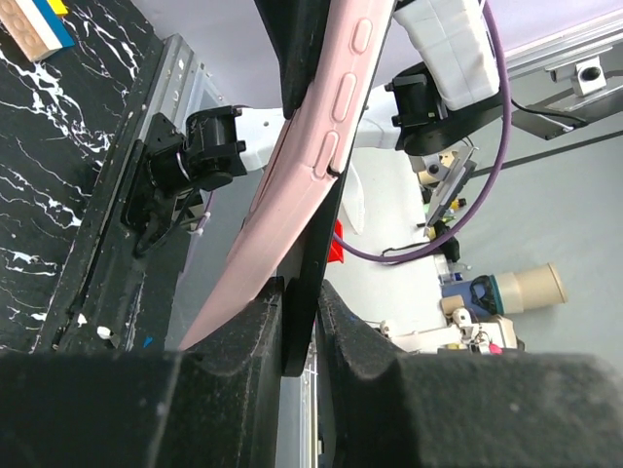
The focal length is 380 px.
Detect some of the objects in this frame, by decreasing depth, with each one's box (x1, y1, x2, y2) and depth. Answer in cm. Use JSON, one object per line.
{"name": "beige cylinder", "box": [440, 295, 464, 317], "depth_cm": 225.8}
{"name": "beige cylinder", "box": [495, 263, 568, 314], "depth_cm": 208.3}

